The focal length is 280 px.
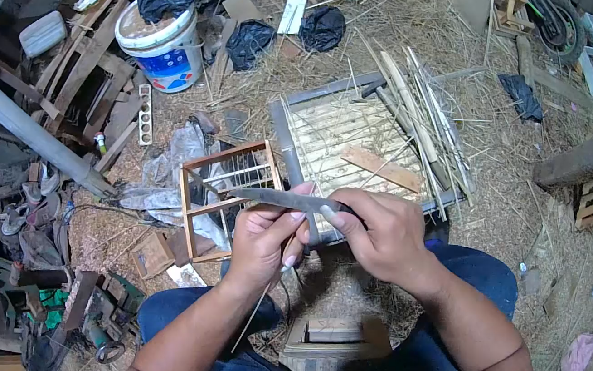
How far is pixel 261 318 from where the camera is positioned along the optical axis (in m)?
0.728

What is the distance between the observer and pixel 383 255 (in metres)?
0.270

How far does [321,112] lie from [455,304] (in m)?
0.471

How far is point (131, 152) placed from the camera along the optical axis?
3.256ft

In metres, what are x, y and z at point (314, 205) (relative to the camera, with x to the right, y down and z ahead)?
(0.019, 0.021, 0.294)

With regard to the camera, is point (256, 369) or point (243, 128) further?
point (243, 128)

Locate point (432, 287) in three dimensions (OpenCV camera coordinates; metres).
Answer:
(0.156, 0.117, 0.276)

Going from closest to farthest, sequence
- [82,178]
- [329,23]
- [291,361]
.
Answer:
[291,361]
[82,178]
[329,23]

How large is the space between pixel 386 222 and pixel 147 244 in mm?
868

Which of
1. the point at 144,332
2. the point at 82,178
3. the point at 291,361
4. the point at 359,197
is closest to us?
the point at 359,197

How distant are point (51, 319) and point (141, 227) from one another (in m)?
0.706

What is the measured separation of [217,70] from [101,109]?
0.538 meters

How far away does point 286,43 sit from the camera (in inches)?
39.28

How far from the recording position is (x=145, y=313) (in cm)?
39.7

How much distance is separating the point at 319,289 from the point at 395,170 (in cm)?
48.4

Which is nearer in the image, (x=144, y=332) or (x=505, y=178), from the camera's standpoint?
(x=144, y=332)

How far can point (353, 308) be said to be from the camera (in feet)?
2.698

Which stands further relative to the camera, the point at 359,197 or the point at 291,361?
the point at 291,361

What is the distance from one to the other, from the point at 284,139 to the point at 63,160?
2.466 feet

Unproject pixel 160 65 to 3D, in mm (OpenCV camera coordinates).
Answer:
(-480, -422, 843)

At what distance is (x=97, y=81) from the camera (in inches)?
36.91

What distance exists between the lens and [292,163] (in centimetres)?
58.9

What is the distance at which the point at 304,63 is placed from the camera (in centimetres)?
99.8
